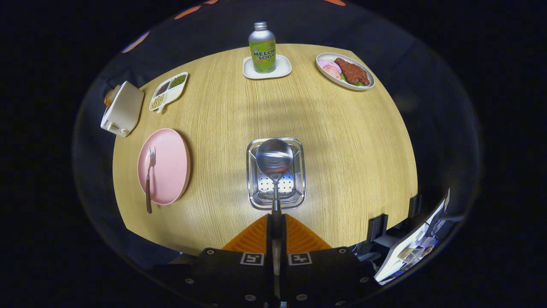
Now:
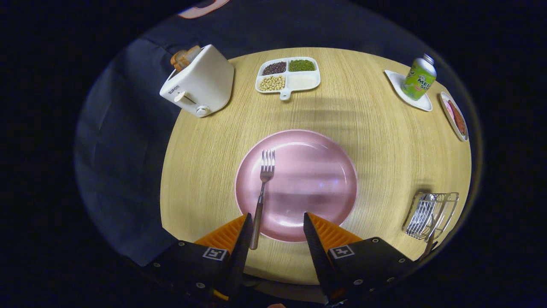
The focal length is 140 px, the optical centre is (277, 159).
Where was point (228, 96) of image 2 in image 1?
[137, 117]
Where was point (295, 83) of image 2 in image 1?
[169, 97]
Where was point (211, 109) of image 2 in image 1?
[128, 129]
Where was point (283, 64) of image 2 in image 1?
[168, 83]
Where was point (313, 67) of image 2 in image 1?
[183, 80]
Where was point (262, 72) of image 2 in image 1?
[156, 94]
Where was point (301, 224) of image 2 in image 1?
[171, 193]
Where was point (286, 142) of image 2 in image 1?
[158, 139]
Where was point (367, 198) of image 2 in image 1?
[207, 165]
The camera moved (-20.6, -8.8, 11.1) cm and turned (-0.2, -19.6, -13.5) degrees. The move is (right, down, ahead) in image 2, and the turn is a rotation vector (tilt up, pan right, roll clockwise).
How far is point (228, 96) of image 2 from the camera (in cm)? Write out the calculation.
In image 1: (137, 117)
Lens distortion: too large to triangulate
Estimated depth: about 31.2 cm
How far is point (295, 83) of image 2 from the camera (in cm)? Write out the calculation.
In image 1: (169, 97)
Lens distortion: too large to triangulate
Estimated depth: about 27.8 cm
